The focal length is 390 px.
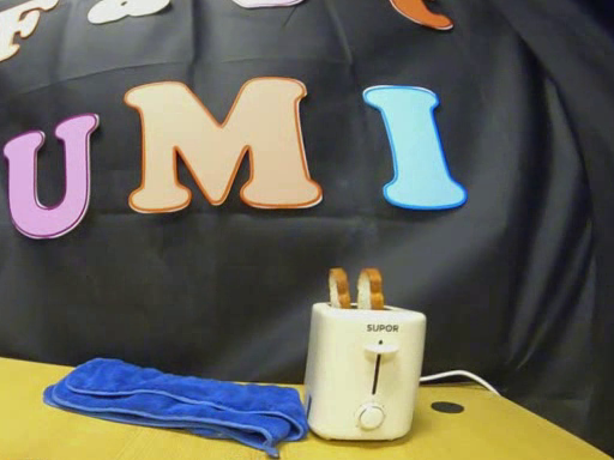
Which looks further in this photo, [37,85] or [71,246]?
[37,85]

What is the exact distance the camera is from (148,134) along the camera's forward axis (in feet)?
2.50

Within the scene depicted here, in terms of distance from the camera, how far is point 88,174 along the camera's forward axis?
737mm

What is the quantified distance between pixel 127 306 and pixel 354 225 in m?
0.49

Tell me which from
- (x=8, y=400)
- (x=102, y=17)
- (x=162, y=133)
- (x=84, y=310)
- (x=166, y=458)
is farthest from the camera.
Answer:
(x=102, y=17)

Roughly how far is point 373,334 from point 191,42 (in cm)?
85.7

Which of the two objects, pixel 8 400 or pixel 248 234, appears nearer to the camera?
pixel 8 400

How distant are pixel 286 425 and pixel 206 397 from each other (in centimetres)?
11.2

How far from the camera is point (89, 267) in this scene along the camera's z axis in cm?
69.7

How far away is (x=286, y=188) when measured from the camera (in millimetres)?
760

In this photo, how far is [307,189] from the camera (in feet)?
2.51

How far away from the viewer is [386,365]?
398mm

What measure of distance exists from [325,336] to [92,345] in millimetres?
530

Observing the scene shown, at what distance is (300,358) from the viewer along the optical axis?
2.317ft

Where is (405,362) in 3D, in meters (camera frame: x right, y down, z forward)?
(0.121, 0.155, 0.403)

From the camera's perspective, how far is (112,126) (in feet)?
2.52

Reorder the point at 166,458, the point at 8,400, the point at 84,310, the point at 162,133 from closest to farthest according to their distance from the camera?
the point at 166,458, the point at 8,400, the point at 84,310, the point at 162,133

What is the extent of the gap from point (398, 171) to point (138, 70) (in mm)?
641

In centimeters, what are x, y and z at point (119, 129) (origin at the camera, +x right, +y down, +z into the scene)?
(-39.2, -27.3, 76.6)

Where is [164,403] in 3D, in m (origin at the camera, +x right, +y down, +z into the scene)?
(-0.162, 0.240, 0.398)

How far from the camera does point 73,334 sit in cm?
65.9

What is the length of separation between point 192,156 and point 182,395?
1.769 ft

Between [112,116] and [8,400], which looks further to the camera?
[112,116]
